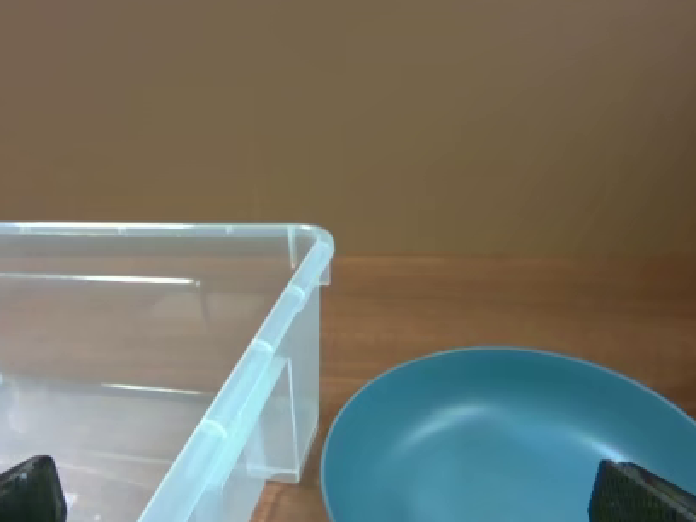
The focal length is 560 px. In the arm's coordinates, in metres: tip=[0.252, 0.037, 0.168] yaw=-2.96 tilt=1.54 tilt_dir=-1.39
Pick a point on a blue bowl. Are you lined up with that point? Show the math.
Blue bowl: pixel (476, 432)
Where the gripper would land if lowered straight down: below the image
Offset right in the image ≈ 0.076 m
Offset up in the image ≈ 0.211 m
Image right, in the arm's axes = (cos(yaw), sin(yaw)) = (cos(-2.96), sin(-2.96)) = (-0.984, -0.181)
Image up, in the arm's axes = (-sin(yaw), cos(yaw)) = (0.181, -0.984)
Move = offset right × image right + offset up × image up = 0.076 × (-0.984, -0.181) + 0.211 × (0.181, -0.984) = (-0.037, -0.221) m
Target = tip + move = (0.252, 0.037) + (-0.037, -0.221) = (0.215, -0.184) m
Distance to move = √((-0.037)² + (-0.221)²) = 0.224 m
Lined up (within 0.02 m)? 0.224 ≥ 0.02, so no
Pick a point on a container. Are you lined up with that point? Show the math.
Container: pixel (101, 345)
Where the gripper would land if lowered straight down: below the image
Offset right in the image ≈ -0.193 m
Offset up in the image ≈ 0.284 m
Image right, in the arm's axes = (cos(yaw), sin(yaw)) = (cos(-2.96), sin(-2.96)) = (-0.984, -0.181)
Image up, in the arm's axes = (-sin(yaw), cos(yaw)) = (0.181, -0.984)
Move = offset right × image right + offset up × image up = -0.193 × (-0.984, -0.181) + 0.284 × (0.181, -0.984) = (0.241, -0.245) m
Target = tip + move = (0.252, 0.037) + (0.241, -0.245) = (0.493, -0.208) m
Distance to move = √(0.241² + (-0.245)²) = 0.344 m
Lined up (within 0.02 m)? 0.344 ≥ 0.02, so no
